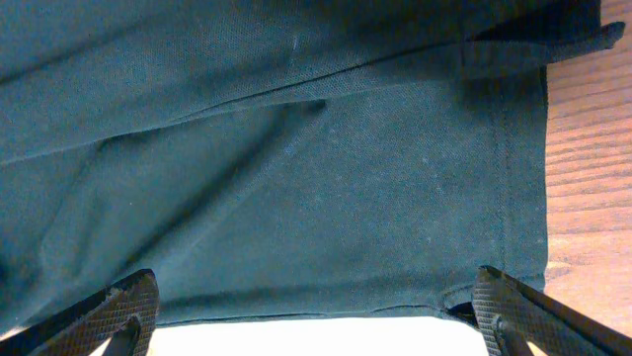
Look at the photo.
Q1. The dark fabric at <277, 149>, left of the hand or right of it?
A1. left

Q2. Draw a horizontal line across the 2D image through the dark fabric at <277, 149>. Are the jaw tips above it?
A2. no

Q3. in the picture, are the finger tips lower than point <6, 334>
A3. no

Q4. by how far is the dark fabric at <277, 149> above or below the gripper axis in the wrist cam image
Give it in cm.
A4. up: 1.7 cm

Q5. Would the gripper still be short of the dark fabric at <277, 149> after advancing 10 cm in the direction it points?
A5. no

